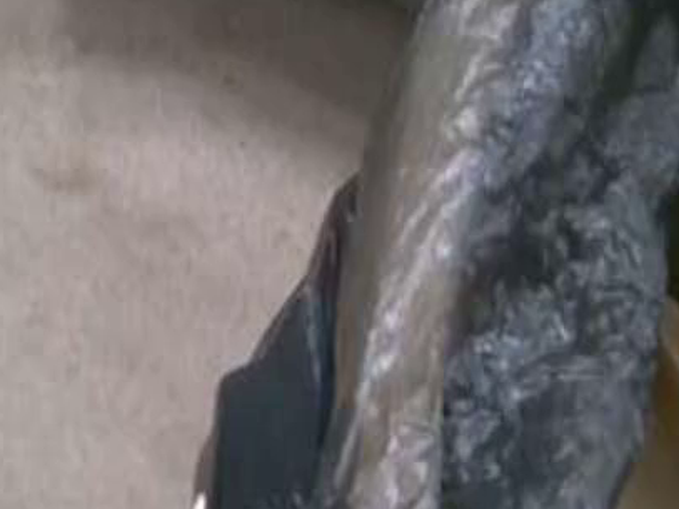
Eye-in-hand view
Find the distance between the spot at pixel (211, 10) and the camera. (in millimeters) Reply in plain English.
Depth: 727 mm.
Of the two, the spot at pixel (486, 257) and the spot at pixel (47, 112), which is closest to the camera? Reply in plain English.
It's the spot at pixel (486, 257).
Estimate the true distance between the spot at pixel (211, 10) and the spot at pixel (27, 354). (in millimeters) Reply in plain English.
315 mm or so.
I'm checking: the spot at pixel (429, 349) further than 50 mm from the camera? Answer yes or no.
Yes.
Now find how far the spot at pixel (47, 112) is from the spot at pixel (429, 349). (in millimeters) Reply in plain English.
About 590 mm apart.
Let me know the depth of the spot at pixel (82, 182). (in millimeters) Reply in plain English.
Around 595 mm.
